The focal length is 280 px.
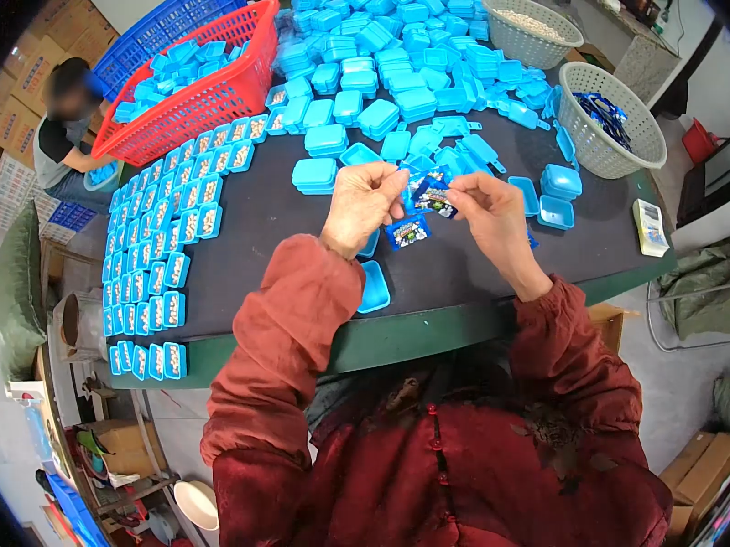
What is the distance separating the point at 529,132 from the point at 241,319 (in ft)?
1.686

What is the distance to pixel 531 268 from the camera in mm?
236

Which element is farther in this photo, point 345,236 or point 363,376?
point 363,376

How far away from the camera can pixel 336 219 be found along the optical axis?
10.04 inches

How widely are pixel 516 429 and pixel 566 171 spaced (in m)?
0.346

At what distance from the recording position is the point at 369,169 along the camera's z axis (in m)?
0.269

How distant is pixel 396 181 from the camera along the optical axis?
27.6cm

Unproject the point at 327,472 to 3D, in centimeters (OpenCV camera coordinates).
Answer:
(-3.7, 18.6, 21.4)

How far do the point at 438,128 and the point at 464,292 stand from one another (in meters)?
0.255

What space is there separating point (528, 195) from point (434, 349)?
0.828 feet

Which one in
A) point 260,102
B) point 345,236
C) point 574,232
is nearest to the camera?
point 345,236

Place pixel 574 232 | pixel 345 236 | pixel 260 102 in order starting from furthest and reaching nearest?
pixel 260 102
pixel 574 232
pixel 345 236

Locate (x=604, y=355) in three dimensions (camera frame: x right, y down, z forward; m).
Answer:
(0.273, 0.092, 0.225)

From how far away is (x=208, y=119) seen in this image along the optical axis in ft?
1.395

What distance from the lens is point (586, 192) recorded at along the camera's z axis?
340mm

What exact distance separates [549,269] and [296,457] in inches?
15.02

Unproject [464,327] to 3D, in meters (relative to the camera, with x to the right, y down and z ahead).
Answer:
(0.121, 0.066, 0.324)

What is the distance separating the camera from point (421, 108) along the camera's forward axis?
37.1 cm

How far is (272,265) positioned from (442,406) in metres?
0.232

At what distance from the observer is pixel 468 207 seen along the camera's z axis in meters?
0.255

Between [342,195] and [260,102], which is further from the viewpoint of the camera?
[260,102]

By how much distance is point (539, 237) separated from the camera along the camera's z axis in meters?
0.334
